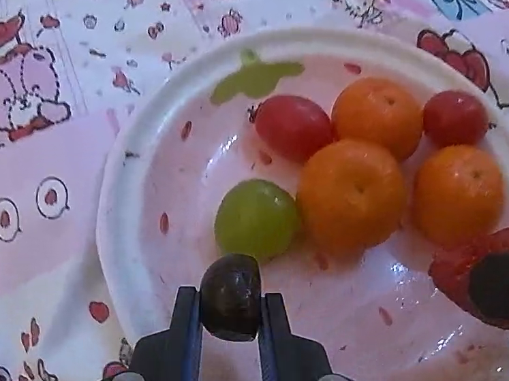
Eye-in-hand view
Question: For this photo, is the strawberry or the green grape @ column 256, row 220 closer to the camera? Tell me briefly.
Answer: The nearer one is the strawberry.

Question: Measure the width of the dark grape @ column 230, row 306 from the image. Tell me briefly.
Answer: I'd say 1.6 centimeters.

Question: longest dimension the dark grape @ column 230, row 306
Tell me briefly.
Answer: Probably 2.5 centimeters.

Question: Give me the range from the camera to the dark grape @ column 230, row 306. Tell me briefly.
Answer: It's roughly 11.0 centimeters from the lens.

